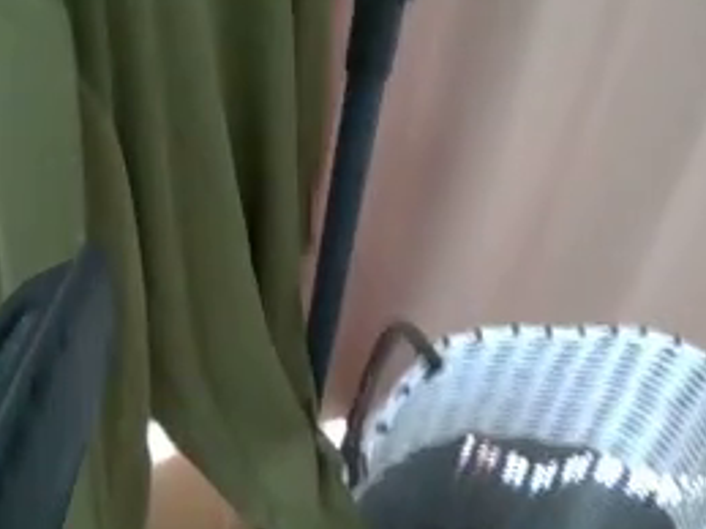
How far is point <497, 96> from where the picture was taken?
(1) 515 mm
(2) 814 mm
2
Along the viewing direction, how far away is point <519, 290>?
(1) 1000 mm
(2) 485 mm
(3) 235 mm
1
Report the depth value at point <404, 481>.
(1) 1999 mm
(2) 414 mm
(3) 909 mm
3
